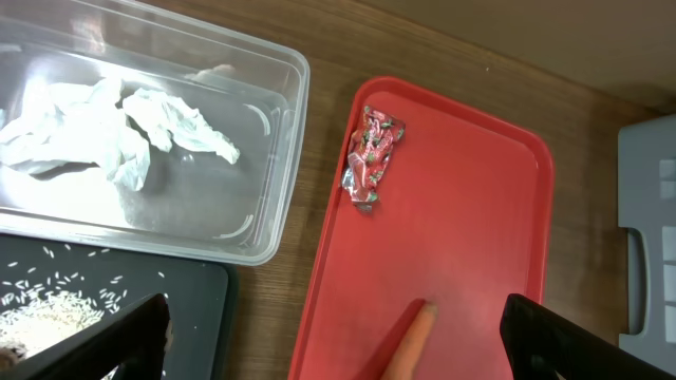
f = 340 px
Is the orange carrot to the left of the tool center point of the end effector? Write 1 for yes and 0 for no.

0

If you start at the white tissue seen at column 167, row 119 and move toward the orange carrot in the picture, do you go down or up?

Down

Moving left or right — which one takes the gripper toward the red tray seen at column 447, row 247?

Right

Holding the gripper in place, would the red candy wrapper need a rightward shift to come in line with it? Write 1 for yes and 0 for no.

0

